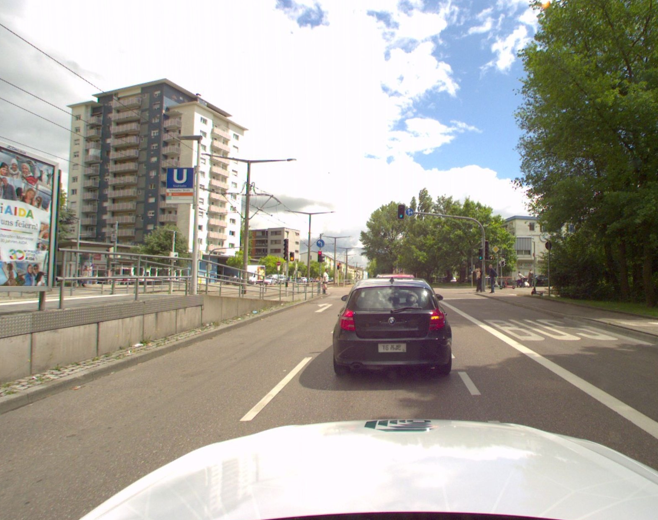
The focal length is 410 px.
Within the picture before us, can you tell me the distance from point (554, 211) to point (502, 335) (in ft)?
21.9

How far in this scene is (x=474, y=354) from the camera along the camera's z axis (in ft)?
23.0

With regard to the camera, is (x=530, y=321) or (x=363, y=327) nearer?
(x=363, y=327)

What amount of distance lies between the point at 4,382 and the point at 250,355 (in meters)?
3.22

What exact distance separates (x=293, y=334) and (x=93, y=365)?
4265 mm

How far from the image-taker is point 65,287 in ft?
22.4

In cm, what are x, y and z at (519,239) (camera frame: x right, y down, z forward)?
(2915, -319, 5791)

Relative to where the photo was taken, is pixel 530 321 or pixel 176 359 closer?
pixel 176 359

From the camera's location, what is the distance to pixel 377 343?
5280mm

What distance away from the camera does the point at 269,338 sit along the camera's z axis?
31.6ft

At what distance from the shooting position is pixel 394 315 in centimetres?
531

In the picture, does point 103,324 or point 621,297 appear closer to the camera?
point 103,324

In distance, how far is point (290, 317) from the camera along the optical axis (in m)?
14.1

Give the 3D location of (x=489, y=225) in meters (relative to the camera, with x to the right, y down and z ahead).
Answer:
(22.76, -4.83, 54.35)

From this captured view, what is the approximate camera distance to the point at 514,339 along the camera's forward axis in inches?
331

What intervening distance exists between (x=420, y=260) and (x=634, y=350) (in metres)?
59.3

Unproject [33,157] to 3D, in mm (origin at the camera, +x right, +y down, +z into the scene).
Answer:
(-3926, -1365, 6259)

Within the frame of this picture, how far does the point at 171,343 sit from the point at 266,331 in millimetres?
2667

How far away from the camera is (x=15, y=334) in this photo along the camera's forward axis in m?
5.93

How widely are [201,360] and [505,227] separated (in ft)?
210

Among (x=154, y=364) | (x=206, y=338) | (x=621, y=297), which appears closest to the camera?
(x=154, y=364)

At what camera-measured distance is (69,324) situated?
6766 mm

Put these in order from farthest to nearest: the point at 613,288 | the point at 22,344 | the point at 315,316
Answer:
the point at 613,288, the point at 315,316, the point at 22,344
